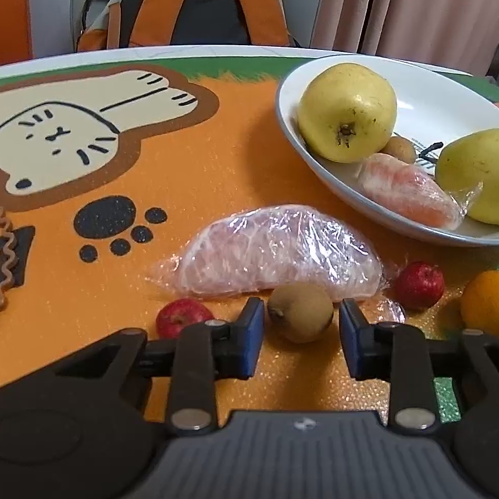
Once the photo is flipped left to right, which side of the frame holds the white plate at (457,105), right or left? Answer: Left
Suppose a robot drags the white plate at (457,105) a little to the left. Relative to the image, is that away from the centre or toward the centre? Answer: Toward the centre
